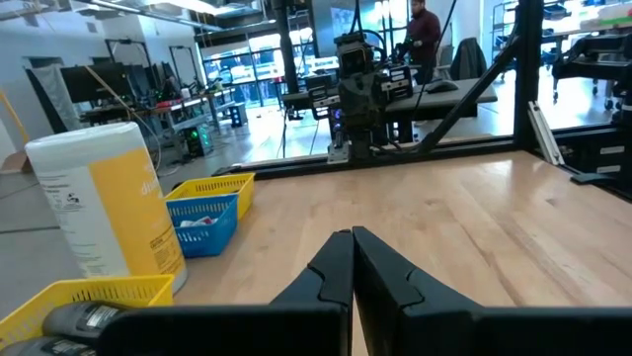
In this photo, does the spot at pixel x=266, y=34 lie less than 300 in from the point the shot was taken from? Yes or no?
Yes.

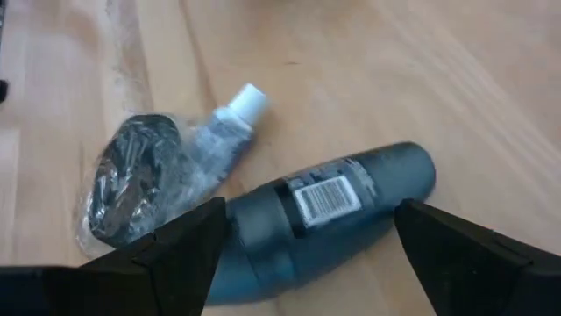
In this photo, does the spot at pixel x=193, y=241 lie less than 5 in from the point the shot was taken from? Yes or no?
Yes.

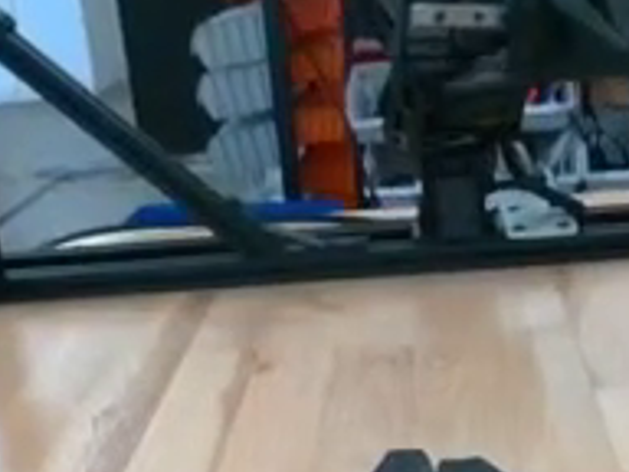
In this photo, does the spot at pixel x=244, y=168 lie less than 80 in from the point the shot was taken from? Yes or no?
No.

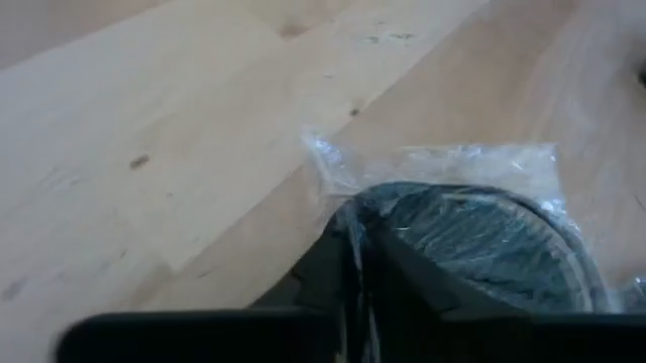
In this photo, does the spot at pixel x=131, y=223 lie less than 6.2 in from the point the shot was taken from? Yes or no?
Yes.

